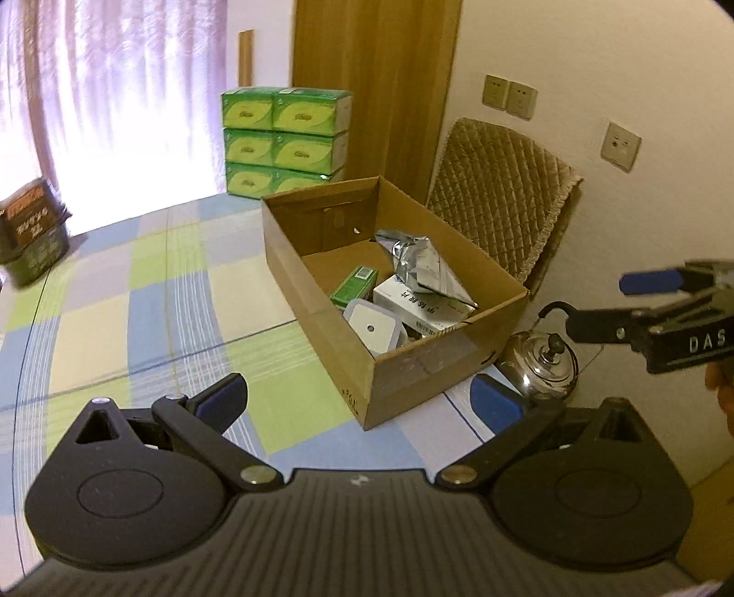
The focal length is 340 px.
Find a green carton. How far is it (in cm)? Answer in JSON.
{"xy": [354, 287], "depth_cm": 43.2}
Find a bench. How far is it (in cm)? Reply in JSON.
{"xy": [138, 312], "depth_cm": 45.5}
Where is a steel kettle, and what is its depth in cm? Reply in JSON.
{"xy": [546, 363], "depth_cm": 64.9}
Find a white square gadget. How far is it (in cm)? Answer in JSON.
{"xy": [373, 324], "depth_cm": 36.9}
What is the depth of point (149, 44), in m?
0.936
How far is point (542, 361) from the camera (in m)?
0.657
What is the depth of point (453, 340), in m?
0.322
